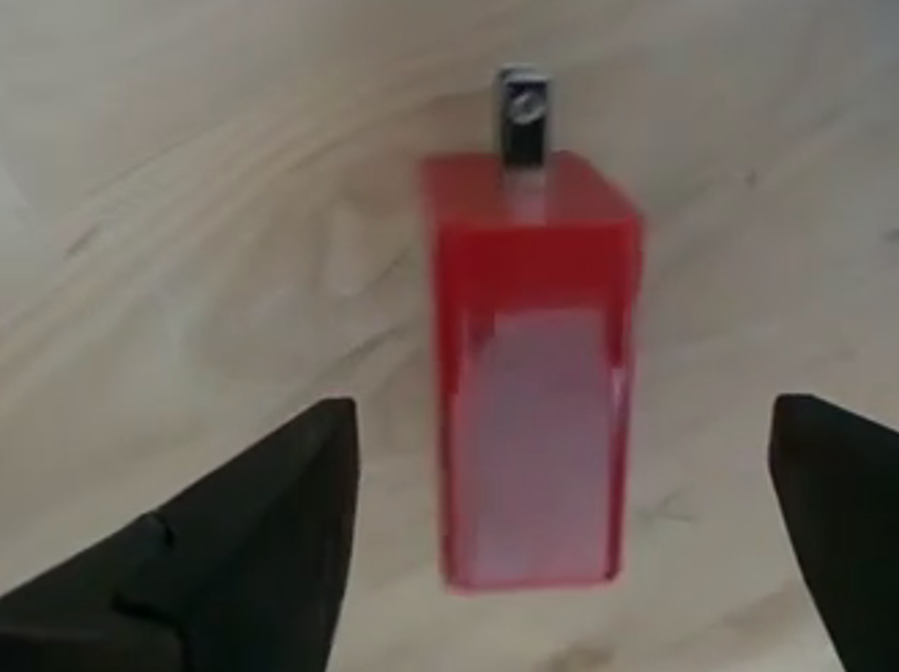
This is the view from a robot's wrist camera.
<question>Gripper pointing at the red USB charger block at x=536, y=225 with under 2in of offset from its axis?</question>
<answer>Yes</answer>
